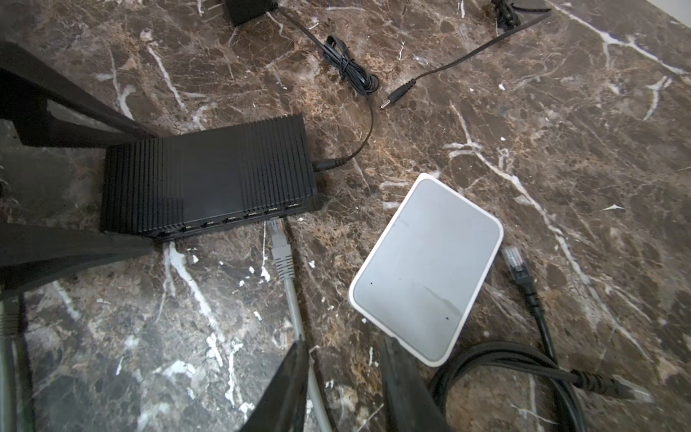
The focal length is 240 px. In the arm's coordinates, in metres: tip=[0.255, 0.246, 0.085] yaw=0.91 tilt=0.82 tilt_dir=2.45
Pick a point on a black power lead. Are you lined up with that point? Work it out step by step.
Black power lead: at (507, 17)
Where the gripper would land if it went straight down: (339, 333)
Gap right in the picture ≈ 0.170 m
Gap up in the picture ≈ 0.278 m
Picture right, in the arm's axes = (cos(yaw), sin(yaw)) = (cos(0.91), sin(0.91)) = (0.614, 0.790)
Picture up, in the arm's axes = (-sin(yaw), cos(yaw)) = (-0.790, 0.614)
Move = gap right × picture right + gap up × picture up = 0.170 × (0.614, 0.790) + 0.278 × (-0.790, 0.614) = (-0.115, 0.305) m
Goal = tip + move = (0.255, 0.246) + (-0.115, 0.305) = (0.140, 0.551) m
Distance to move = √((-0.115)² + 0.305²) = 0.326 m
Lined up (within 0.02 m)? 0.326 ≥ 0.02, so no
